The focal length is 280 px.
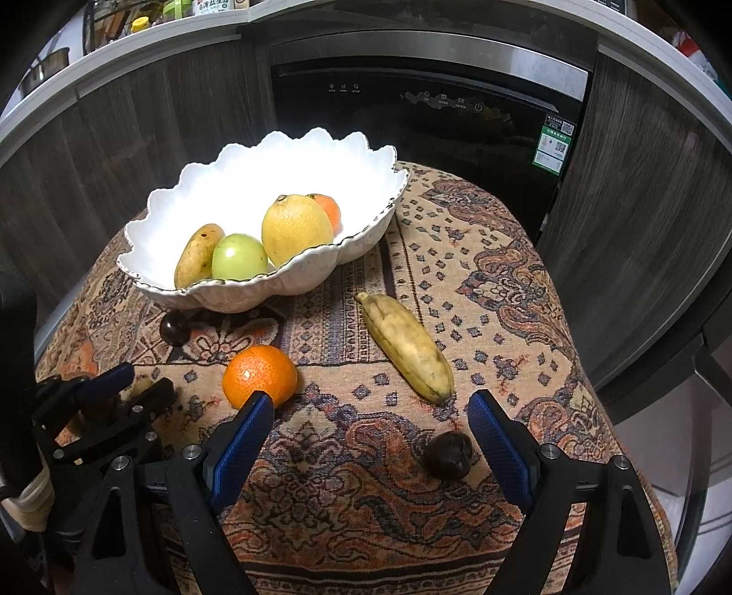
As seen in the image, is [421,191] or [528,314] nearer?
[528,314]

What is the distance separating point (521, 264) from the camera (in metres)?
0.246

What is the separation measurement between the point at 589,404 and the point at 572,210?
320 mm

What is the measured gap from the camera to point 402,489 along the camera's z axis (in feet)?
0.448

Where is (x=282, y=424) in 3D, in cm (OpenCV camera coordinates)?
(-5.5, 6.9, 16.2)

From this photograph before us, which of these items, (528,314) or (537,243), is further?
(537,243)

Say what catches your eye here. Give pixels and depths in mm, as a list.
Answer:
- white scalloped bowl (191, 183): 272 mm
- banana (406, 348): 167 mm

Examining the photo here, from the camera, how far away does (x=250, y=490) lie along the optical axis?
13.2 centimetres

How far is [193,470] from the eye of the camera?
0.061 metres

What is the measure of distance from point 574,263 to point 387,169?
363 millimetres

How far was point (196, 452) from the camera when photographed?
0.222 ft

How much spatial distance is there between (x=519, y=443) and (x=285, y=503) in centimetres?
12.9

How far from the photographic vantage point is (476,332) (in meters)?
0.202

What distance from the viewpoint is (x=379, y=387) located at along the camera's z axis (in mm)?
177

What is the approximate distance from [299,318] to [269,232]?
7.0 centimetres

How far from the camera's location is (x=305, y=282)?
176mm

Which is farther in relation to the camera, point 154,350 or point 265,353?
point 154,350

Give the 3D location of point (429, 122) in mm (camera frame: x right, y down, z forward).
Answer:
(96, -309, 368)
